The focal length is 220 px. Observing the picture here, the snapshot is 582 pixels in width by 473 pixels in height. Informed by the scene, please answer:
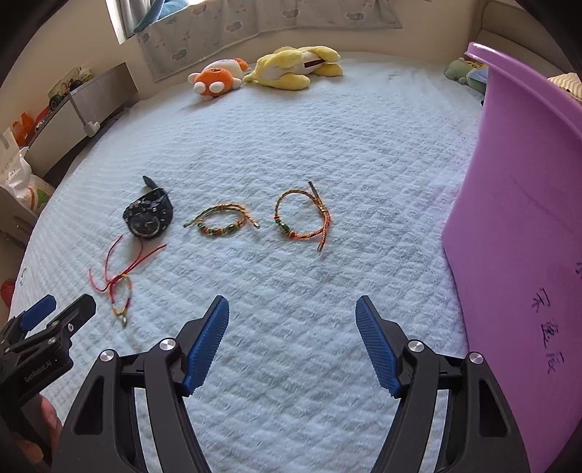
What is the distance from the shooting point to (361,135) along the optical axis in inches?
11.67

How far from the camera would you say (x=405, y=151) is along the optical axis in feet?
0.886

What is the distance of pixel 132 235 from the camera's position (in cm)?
24.4

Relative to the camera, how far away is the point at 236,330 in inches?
6.67

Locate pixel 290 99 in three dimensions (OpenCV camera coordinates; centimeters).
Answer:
(-0.5, -31.5, 39.6)

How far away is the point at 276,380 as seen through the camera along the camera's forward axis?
0.479ft

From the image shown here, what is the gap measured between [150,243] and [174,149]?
21.5cm

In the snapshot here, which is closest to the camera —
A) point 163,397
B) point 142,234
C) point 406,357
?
point 163,397

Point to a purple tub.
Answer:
(527, 204)

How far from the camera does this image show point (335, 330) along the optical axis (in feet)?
0.533

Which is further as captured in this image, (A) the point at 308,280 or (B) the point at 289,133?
(B) the point at 289,133

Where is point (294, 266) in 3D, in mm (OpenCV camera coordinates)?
(2, 16, 195)

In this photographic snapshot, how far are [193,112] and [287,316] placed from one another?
0.526m

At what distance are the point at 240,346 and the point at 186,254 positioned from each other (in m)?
0.113

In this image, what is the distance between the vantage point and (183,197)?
266 mm

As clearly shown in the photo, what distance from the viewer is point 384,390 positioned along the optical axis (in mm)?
132

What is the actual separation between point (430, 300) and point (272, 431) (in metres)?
0.165

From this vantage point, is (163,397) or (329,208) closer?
(163,397)
